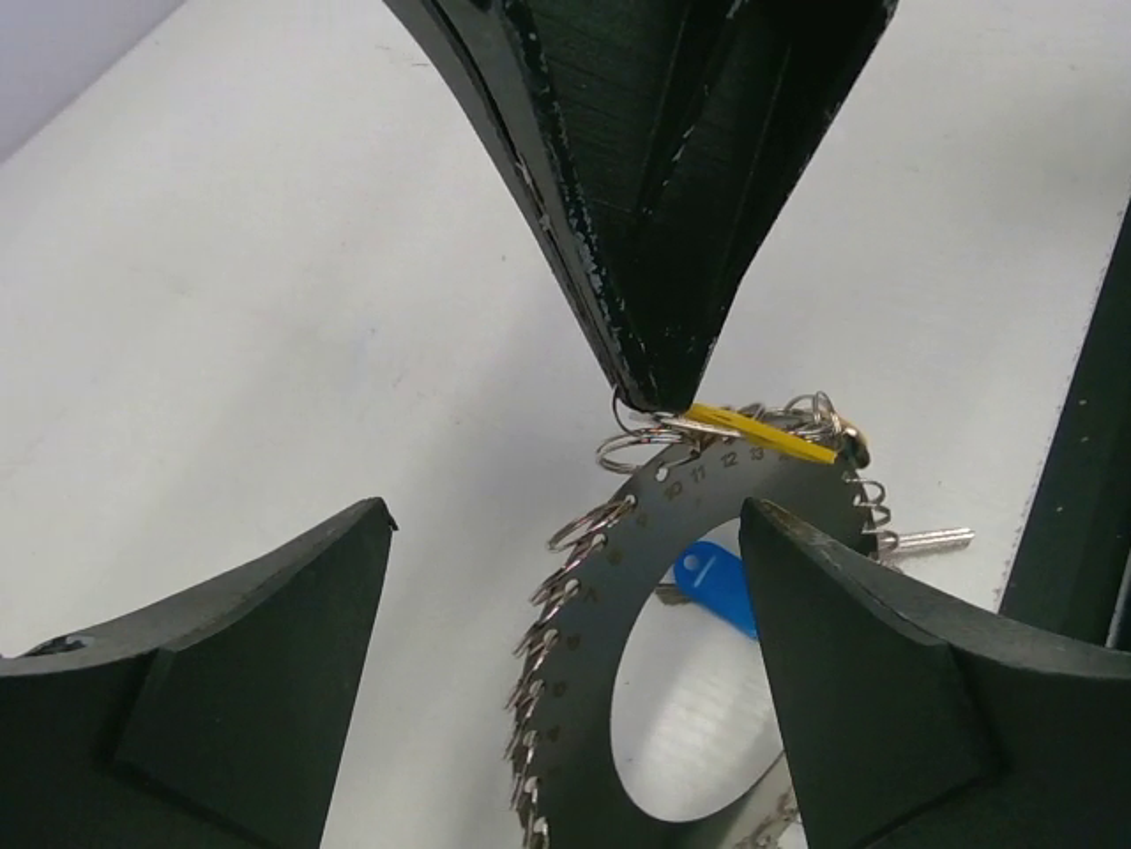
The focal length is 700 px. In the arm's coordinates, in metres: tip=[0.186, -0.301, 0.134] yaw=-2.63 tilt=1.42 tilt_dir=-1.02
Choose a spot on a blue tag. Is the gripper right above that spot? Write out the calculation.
Blue tag: at (709, 573)
Spot straight below the gripper: (640, 649)
Error right in the image ≈ 0.027 m
Error up in the image ≈ 0.026 m
Image right, in the arm's axes = (cos(yaw), sin(yaw)) = (cos(-2.63), sin(-2.63)) = (-0.872, -0.490)
Image up, in the arm's axes = (-sin(yaw), cos(yaw)) = (0.490, -0.872)
Move = error right × image right + error up × image up = 0.027 × (-0.872, -0.490) + 0.026 × (0.490, -0.872) = (-0.011, -0.036) m
Target = tip + move = (0.186, -0.301) + (-0.011, -0.036) = (0.175, -0.337) m
Distance to move = √((-0.011)² + (-0.036)²) = 0.038 m
Lined up (within 0.02 m)? 0.038 ≥ 0.02, so no
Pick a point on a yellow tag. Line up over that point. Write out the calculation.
Yellow tag: at (704, 414)
Spot straight below the gripper: (640, 649)
Error right in the image ≈ 0.032 m
Error up in the image ≈ 0.020 m
Image right, in the arm's axes = (cos(yaw), sin(yaw)) = (cos(-2.63), sin(-2.63)) = (-0.872, -0.490)
Image up, in the arm's axes = (-sin(yaw), cos(yaw)) = (0.490, -0.872)
Move = error right × image right + error up × image up = 0.032 × (-0.872, -0.490) + 0.020 × (0.490, -0.872) = (-0.018, -0.033) m
Target = tip + move = (0.186, -0.301) + (-0.018, -0.033) = (0.168, -0.334) m
Distance to move = √((-0.018)² + (-0.033)²) = 0.038 m
Lined up before moving (within 0.02 m)? 0.038 ≥ 0.02, so no
